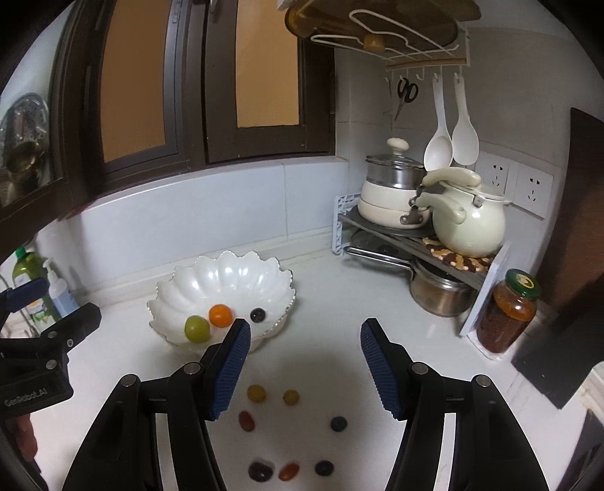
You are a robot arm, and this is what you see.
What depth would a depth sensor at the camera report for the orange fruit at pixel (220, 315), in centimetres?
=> 38.4 centimetres
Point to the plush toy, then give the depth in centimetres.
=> not in view
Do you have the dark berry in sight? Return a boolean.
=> true
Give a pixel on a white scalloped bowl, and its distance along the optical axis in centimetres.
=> (227, 279), 50.3 centimetres
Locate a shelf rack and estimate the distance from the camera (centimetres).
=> (426, 246), 40.4 centimetres
